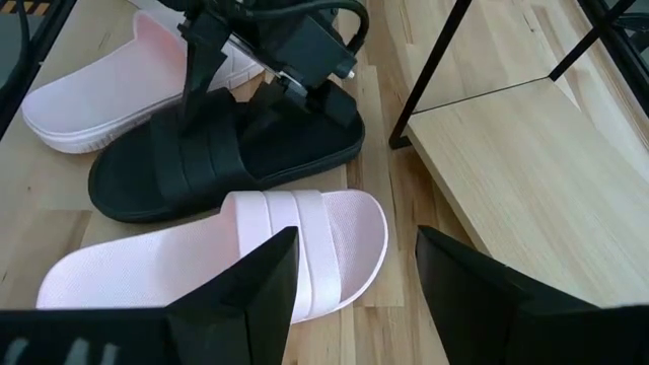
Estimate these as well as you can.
Q: the depth at the spot at pixel (225, 70), in cm? Round it. Answer in a sentence.
A: I'd say 34 centimetres.
Q: I'd like to know the distance between the spot at pixel (388, 141) and the spot at pixel (286, 52). In cm, please. Round it. Answer in a sentence.
A: That's roughly 17 centimetres.
Q: How far from the camera would you say the spot at pixel (586, 260) is, in cm? Round it. Answer in a sentence.
A: That's 27 centimetres.
Q: From where this photo was taken, how far away is the spot at pixel (315, 32), in cm? Round it. Answer in a sentence.
A: That's 21 centimetres.
